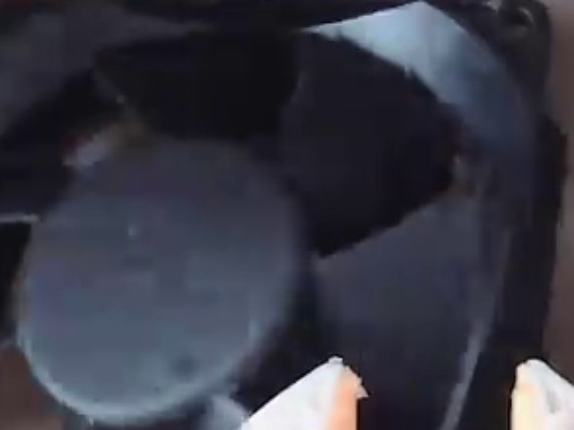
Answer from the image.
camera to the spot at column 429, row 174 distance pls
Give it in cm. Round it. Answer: The depth is 15cm.
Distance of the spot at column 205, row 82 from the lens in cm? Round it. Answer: It's roughly 16cm from the lens.
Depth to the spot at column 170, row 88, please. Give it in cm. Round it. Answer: Depth: 16cm.
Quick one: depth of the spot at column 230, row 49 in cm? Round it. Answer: 16cm, roughly.
